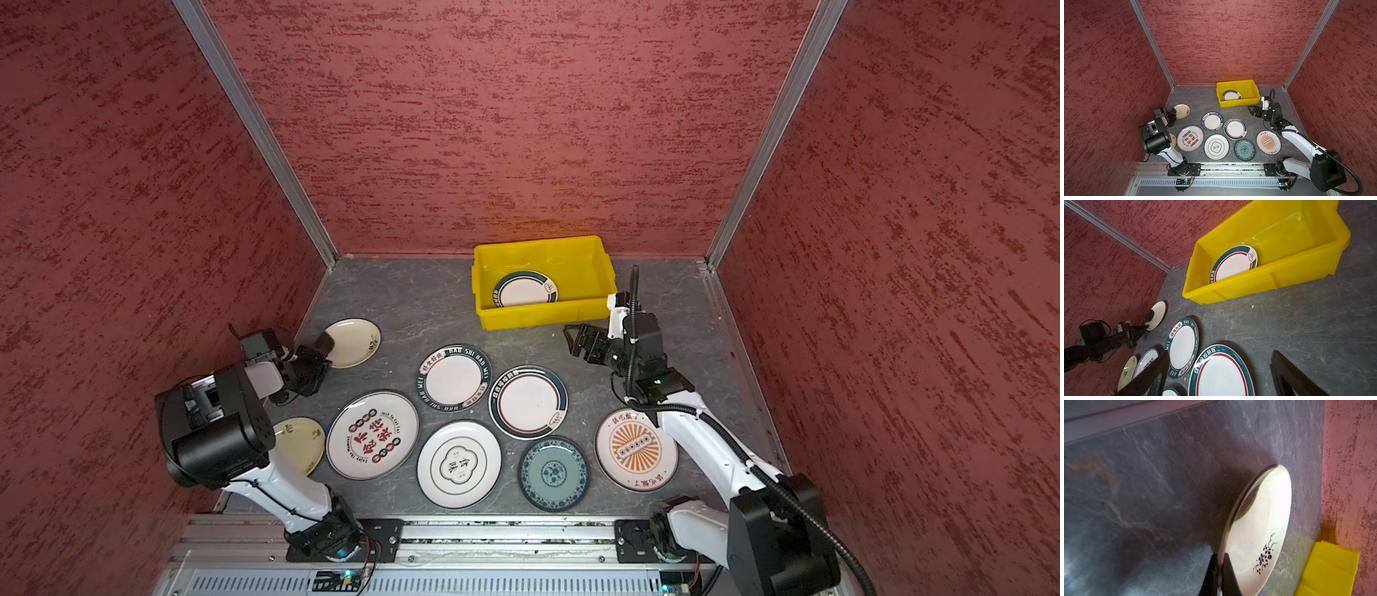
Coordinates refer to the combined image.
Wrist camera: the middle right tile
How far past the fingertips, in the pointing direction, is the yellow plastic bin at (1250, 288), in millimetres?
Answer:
202
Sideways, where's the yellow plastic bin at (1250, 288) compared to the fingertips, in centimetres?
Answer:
right by 8.1
